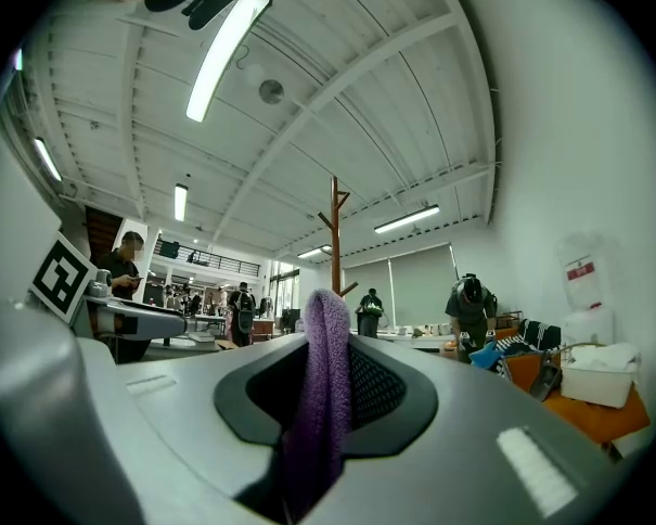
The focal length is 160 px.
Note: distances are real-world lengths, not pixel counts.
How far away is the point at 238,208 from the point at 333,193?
109.73 inches

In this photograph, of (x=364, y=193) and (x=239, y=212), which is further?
(x=239, y=212)

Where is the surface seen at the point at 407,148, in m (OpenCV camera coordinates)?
(0.957, -1.375, 1.612)

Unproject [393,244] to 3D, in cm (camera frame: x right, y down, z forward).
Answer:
(177.4, -48.1, 427.9)

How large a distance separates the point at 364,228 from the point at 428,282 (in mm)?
2056

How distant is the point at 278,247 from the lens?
4.643 metres

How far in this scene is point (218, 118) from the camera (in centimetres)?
118.2

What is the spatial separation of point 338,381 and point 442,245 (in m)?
4.434

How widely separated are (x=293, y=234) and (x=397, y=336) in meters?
3.586

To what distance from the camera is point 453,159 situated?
5.375ft

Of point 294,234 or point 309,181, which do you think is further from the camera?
point 294,234

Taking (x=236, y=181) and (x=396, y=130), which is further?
(x=236, y=181)

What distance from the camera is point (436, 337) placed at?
309.9 cm

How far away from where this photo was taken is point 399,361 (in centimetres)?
6.6

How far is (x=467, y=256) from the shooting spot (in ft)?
9.785

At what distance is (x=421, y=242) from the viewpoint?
3.775m

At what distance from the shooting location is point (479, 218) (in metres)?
2.835
